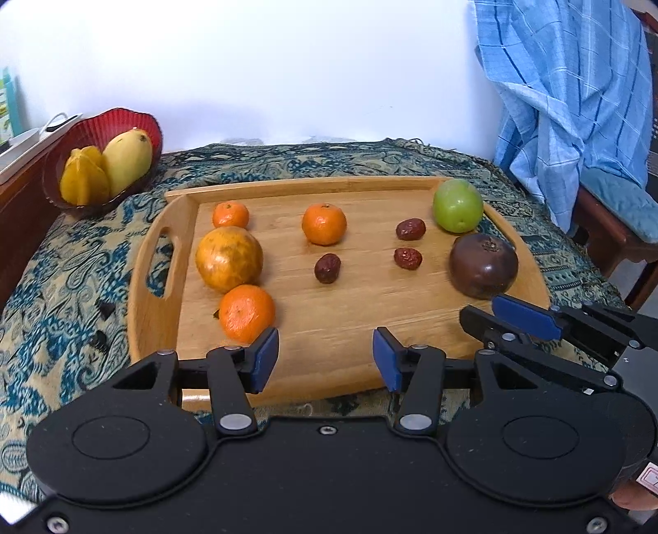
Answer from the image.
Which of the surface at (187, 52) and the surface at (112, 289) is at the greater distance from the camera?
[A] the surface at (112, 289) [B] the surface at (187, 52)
B
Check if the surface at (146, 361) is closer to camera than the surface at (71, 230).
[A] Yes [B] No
A
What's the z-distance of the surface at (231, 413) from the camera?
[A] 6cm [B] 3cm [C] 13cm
A
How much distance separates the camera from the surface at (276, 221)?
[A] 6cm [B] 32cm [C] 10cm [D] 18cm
B
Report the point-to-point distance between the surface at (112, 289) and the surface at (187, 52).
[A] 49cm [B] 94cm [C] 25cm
A
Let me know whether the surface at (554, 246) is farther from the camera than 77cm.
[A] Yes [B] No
B
